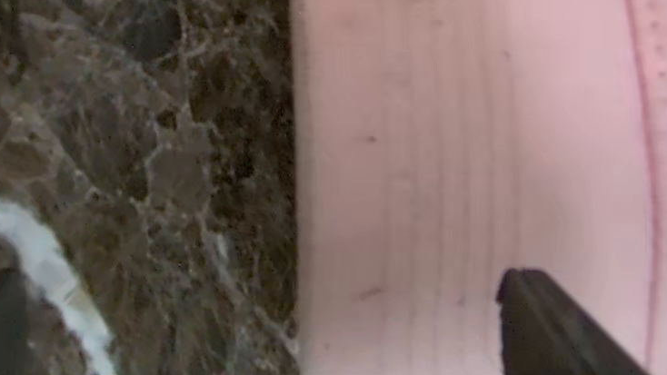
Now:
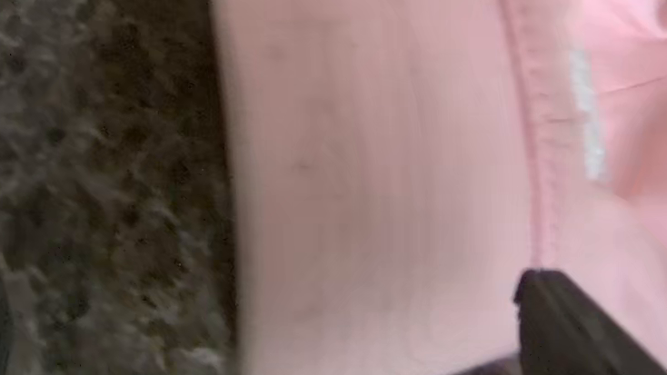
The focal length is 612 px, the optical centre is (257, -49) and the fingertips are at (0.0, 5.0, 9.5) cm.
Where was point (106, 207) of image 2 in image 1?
[275, 89]
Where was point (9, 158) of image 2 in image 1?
[201, 26]
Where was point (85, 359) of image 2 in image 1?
[247, 215]
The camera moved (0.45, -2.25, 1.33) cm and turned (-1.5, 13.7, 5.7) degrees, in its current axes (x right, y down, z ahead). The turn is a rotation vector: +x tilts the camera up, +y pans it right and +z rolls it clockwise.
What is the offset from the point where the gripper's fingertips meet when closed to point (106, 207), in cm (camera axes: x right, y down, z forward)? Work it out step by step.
Same point in image 1: (275, 89)
Lens distortion: small
Without the rotation = (275, 89) rotated by (1.5, -13.7, -5.7) degrees = (141, 80)
Disparity in y = 80 - 207 = -127 px
Pixels from centre = 80 - (-49) = 129 px
Depth = (focal length * move down - pixels from centre * move ahead) / disparity = (612 * (-2.25) - 129 * 1.33) / (-127) = (-1377 - 171.57) / (-127) = -1548.57 / (-127) = 12.2 cm
Right of the camera ~ -3.0 cm
Down from the camera ~ 4.8 cm
From the fingertips = (right, down, depth) - fingertips = (-3.0, 4.8, 12.2) - (0.0, 5.0, 9.5) = (-3.0, -0.2, 2.7) cm
Is that point where the fingertips would close? no
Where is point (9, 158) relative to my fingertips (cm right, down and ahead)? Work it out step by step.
Same point in image 1: (201, 26)
Lens distortion: small
Without the rotation = (201, 26) rotated by (1.5, -13.7, -5.7) degrees = (55, 26)
Disparity in y = 26 - 158 = -132 px
Pixels from centre = 26 - (-49) = 75 px
Depth = (focal length * move down - pixels from centre * move ahead) / disparity = (612 * (-2.25) - 75 * 1.33) / (-132) = (-1377 - 99.75) / (-132) = -1476.75 / (-132) = 11.2 cm
Right of the camera ~ -4.5 cm
Down from the camera ~ 3.6 cm
From the fingertips = (right, down, depth) - fingertips = (-4.5, 3.6, 11.2) - (0.0, 5.0, 9.5) = (-4.5, -1.4, 1.7) cm
Is that point where the fingertips would close? no
